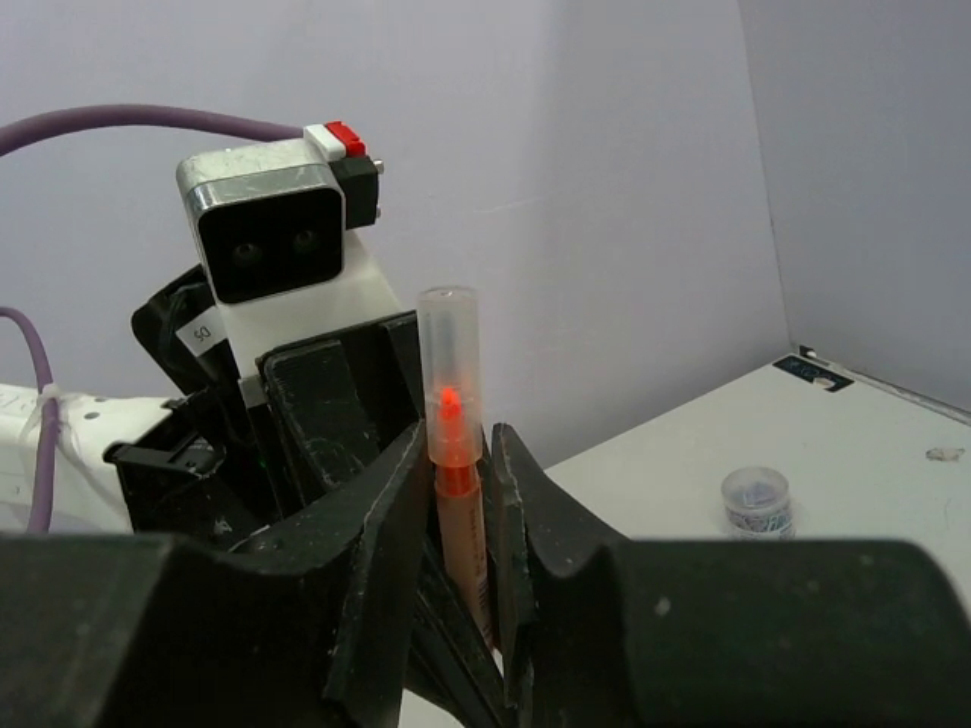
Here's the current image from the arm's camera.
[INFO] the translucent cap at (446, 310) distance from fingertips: 42 mm
